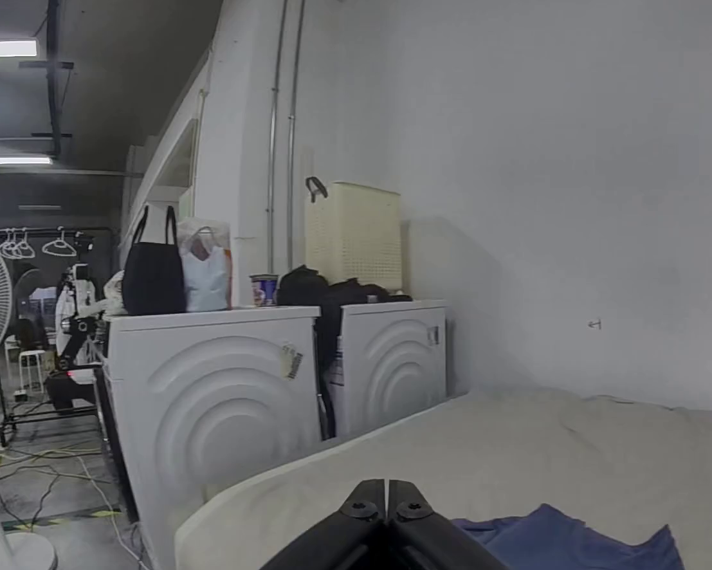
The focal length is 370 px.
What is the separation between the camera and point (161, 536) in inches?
26.91

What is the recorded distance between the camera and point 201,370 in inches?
32.23

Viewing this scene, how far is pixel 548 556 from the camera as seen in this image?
1.149ft

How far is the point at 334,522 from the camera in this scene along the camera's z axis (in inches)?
3.08

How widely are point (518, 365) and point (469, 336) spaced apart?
262 mm

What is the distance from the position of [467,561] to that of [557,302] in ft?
4.532

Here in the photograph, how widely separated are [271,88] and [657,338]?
231.0cm

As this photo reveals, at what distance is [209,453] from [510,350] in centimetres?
116.2

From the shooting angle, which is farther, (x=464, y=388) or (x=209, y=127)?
(x=209, y=127)

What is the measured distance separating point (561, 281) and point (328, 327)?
2.850 feet

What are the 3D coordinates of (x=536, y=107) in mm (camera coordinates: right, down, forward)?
(716, -747, 1275)

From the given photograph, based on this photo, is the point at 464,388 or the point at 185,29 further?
the point at 185,29

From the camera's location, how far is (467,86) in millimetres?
1528

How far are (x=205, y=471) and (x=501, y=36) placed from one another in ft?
6.593

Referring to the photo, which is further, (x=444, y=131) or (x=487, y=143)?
(x=444, y=131)

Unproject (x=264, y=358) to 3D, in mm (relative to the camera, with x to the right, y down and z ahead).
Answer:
(-244, 189, 932)

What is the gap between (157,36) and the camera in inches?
134.44

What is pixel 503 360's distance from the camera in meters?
1.402

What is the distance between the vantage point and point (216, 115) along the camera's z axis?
2.286 metres

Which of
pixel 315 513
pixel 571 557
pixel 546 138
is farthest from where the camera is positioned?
pixel 546 138

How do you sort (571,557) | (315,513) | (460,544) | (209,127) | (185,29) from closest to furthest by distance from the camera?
1. (460,544)
2. (571,557)
3. (315,513)
4. (209,127)
5. (185,29)

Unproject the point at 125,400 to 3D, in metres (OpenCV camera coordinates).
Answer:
(-0.519, 0.241, 0.691)

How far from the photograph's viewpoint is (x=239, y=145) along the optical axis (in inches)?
75.07
